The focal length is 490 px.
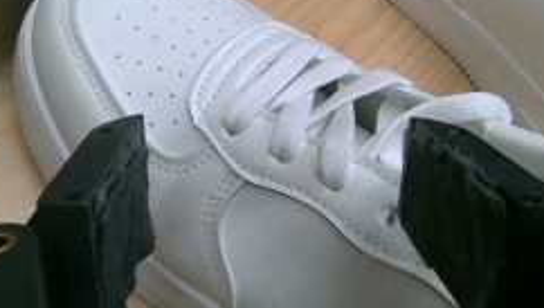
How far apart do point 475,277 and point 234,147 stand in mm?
75

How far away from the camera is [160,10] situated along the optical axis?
161mm

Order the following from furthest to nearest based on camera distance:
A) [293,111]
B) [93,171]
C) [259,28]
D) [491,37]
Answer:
[491,37], [259,28], [293,111], [93,171]

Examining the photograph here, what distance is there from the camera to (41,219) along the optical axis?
6.7 cm

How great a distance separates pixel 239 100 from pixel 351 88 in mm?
34

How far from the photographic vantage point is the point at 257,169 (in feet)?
0.46

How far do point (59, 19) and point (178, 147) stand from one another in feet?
0.20

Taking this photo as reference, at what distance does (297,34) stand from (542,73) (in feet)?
0.58

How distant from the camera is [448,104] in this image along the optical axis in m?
0.13

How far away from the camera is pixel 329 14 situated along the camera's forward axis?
28.9 cm

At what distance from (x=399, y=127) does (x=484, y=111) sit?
2.2cm

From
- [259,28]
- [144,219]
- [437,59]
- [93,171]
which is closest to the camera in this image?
[93,171]

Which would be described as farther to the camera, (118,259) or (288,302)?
(288,302)

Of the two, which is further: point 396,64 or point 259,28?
point 396,64

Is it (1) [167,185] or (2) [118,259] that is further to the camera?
(1) [167,185]

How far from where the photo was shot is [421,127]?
4.01 inches

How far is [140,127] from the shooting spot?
0.327ft

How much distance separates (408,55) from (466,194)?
0.23 meters

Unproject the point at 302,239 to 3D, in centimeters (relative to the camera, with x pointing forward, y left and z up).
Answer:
(13.9, -0.8, -2.4)

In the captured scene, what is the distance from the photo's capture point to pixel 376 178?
0.436 ft

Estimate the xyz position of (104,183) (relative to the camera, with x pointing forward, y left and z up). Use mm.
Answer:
(74, 26, -5)

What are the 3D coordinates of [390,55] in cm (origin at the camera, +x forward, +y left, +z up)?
(29.4, -6.9, 5.9)

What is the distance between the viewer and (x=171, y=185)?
0.468ft
